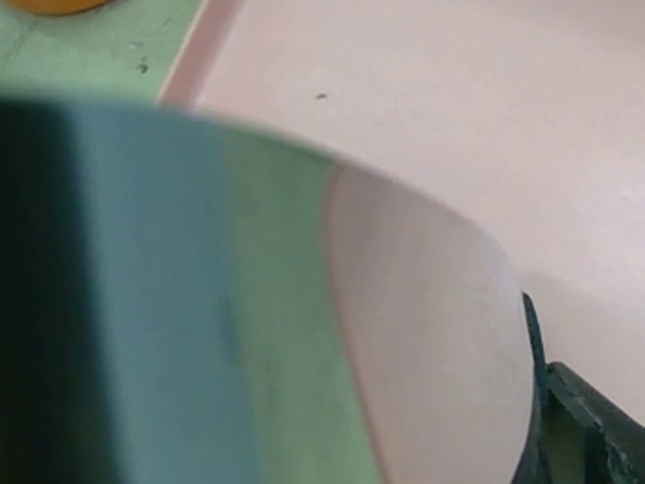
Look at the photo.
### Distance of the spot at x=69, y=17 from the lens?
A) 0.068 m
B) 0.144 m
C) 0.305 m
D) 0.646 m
C)

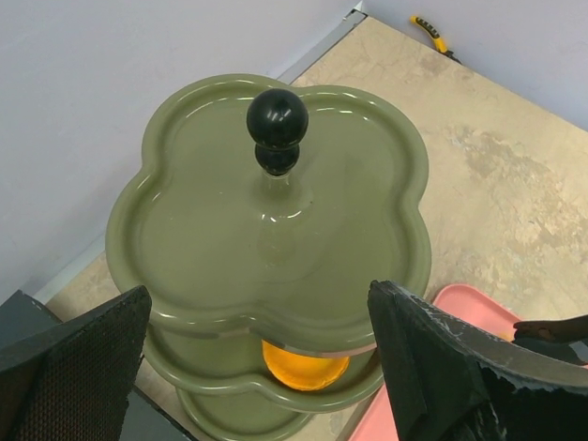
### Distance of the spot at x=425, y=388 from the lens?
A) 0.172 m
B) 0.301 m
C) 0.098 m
C)

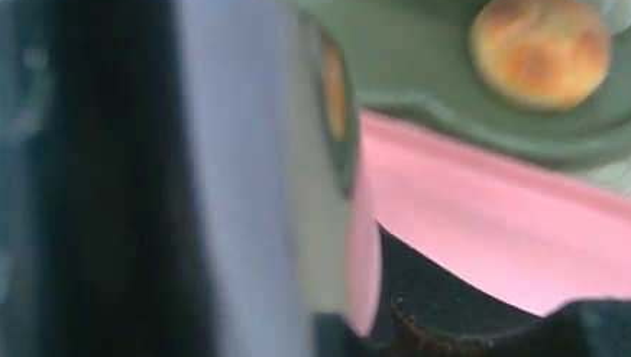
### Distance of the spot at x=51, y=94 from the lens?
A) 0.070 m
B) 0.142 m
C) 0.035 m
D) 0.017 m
A)

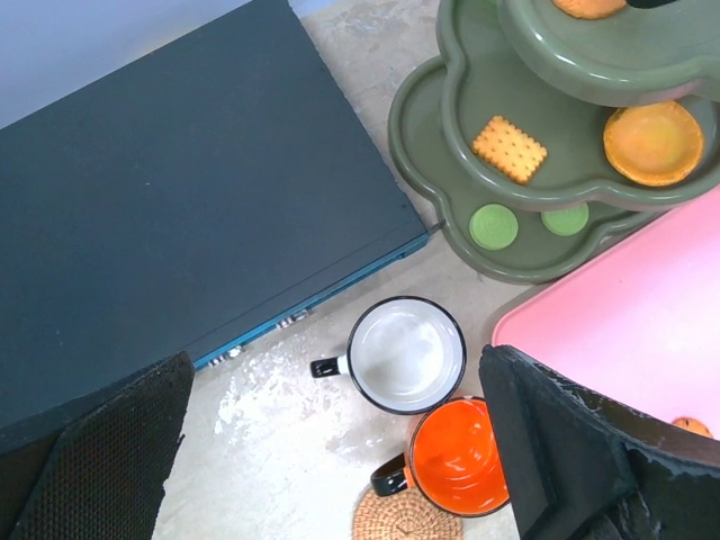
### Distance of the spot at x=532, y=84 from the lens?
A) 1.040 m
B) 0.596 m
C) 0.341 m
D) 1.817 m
C)

